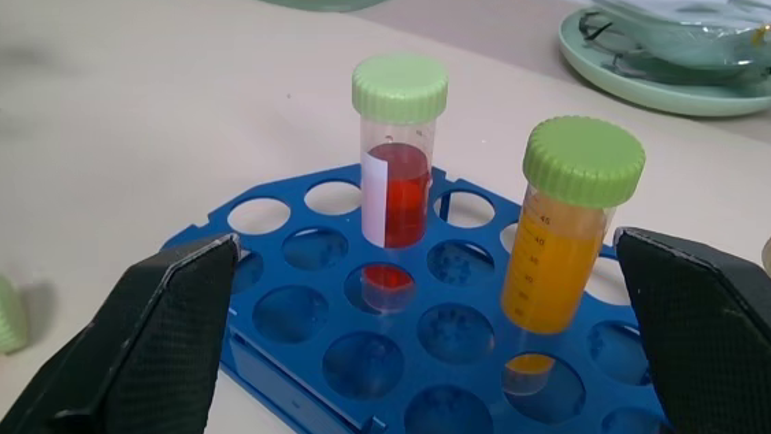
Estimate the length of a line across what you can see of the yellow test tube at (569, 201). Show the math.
True size ≈ 7.6 cm
Endpoints: (527, 329), (597, 119)
Apparent size = √((597 - 527)² + (329 - 119)²) = 221 px
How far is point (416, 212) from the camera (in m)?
0.217
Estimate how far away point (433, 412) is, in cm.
17.6
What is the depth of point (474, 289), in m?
0.210
